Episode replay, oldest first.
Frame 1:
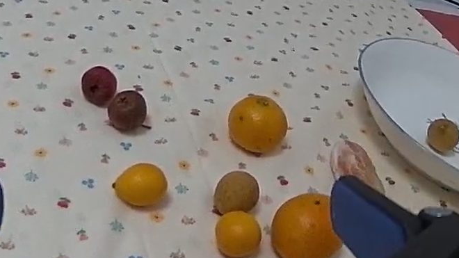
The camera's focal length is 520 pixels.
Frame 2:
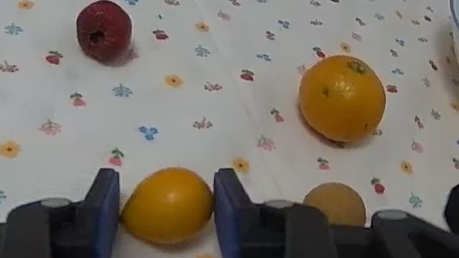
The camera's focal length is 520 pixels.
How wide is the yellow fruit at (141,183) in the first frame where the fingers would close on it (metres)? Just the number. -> 0.027
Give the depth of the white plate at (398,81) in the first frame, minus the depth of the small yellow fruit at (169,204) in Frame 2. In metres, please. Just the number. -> 0.293
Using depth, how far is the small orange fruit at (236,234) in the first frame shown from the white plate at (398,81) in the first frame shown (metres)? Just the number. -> 0.268
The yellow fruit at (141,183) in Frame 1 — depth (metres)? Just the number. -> 0.281
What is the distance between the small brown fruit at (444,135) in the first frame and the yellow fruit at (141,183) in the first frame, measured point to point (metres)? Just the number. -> 0.257
